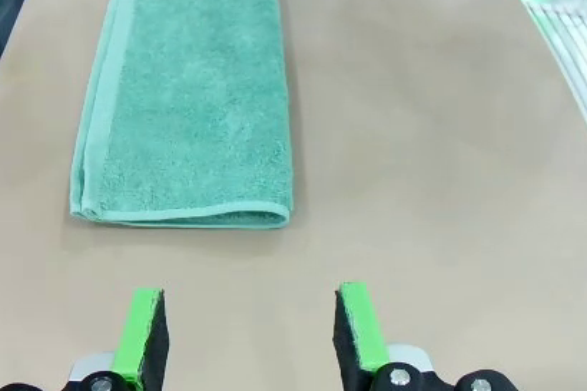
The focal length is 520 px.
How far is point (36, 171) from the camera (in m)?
0.404
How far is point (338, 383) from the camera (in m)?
0.321
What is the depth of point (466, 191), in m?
0.410
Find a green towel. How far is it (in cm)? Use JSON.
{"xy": [183, 136], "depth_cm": 41.7}
